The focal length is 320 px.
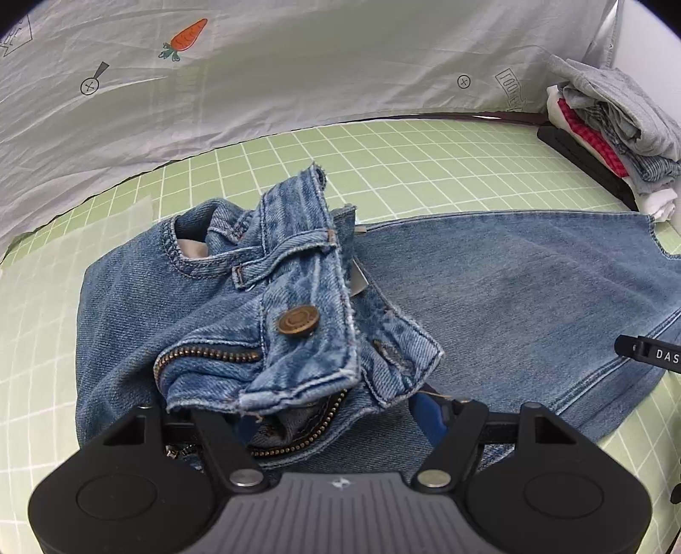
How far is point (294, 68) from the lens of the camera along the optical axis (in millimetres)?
348

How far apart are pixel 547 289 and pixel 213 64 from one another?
1.527 feet

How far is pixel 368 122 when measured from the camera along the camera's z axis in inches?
17.36

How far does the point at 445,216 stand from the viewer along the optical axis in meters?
0.282

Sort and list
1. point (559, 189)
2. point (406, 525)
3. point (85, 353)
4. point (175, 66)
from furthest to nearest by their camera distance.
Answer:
1. point (559, 189)
2. point (175, 66)
3. point (85, 353)
4. point (406, 525)

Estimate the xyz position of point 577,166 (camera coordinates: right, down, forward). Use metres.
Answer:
(0.457, -0.278, 0.446)

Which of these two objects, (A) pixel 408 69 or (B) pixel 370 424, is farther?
(A) pixel 408 69

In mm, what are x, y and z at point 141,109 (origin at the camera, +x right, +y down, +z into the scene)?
(-272, -271, 303)

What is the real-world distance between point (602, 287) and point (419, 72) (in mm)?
419

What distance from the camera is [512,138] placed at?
1.531 feet

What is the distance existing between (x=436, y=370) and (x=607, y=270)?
25.3cm

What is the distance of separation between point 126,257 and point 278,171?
22.4 cm

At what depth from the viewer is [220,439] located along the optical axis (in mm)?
74

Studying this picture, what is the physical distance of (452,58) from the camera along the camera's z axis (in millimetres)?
379

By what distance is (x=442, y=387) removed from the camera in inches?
7.55

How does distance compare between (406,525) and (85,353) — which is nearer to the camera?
(406,525)

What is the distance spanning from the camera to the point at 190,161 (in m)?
0.363
